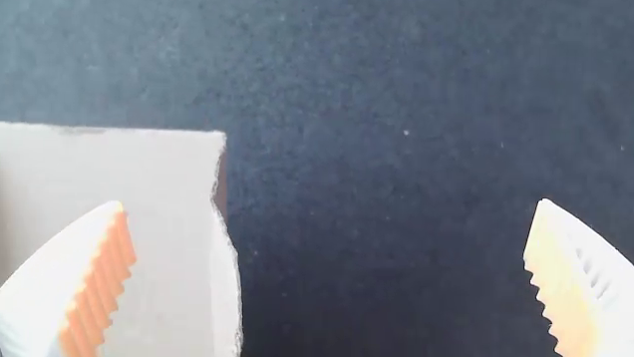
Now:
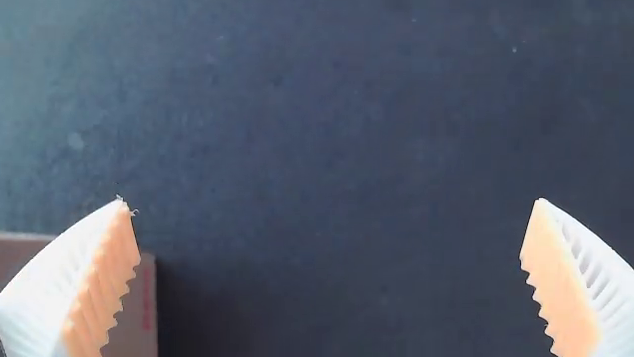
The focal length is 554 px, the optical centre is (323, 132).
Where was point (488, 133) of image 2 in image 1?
out of view
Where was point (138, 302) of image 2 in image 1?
out of view
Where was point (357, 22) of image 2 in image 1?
[563, 142]
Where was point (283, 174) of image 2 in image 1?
[464, 316]
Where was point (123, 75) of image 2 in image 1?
[273, 157]
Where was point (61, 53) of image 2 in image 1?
[186, 106]
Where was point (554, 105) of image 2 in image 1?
out of view
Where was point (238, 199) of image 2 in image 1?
[409, 338]
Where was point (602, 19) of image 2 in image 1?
out of view
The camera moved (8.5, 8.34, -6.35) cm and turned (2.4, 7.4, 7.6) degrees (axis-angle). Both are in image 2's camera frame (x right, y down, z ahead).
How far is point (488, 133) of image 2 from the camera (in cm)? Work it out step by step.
In image 1: out of view, so can't triangulate
Depth by eye ≈ 35.5 cm
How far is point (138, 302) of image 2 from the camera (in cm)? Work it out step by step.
In image 1: out of view, so can't triangulate
Depth by eye ≈ 31.9 cm
